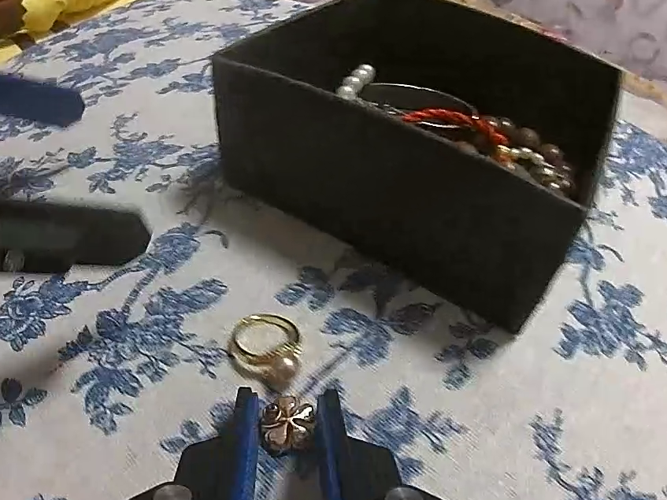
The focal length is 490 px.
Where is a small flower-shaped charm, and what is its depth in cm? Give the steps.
Pixel: (287, 420)
Opposite edges: (287, 395), (287, 452)
Span in pixels = 452 − 395 = 57 px
Real span ≈ 1.5 cm
Distance from the camera = focal length × real span ÷ span in pixels = 490 × 1.5 ÷ 57 = 12.9 cm
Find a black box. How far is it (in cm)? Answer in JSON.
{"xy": [476, 232], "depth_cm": 12.8}
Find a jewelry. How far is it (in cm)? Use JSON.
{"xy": [274, 367], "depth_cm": 13.7}
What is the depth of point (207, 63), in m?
0.266
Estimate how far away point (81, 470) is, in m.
0.119
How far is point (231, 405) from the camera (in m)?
0.132
